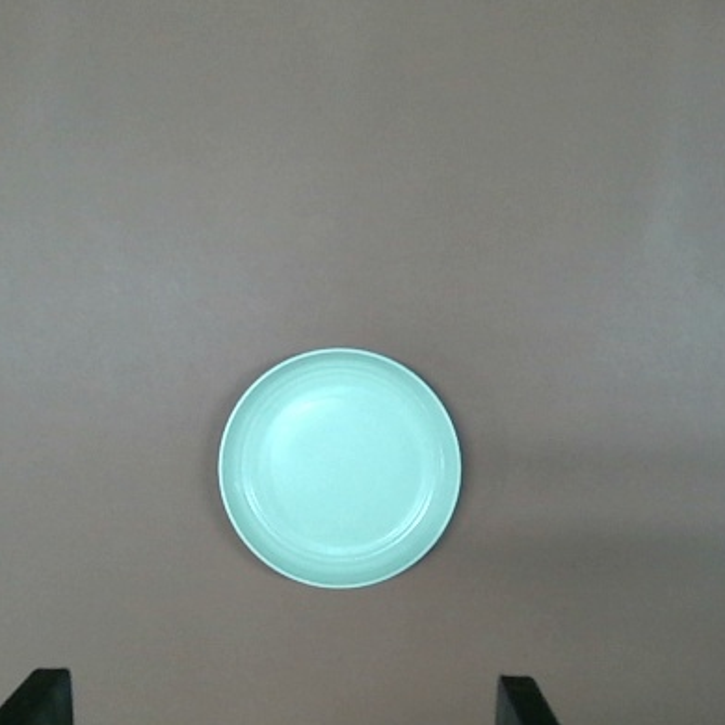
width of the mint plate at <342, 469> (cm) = 20.1
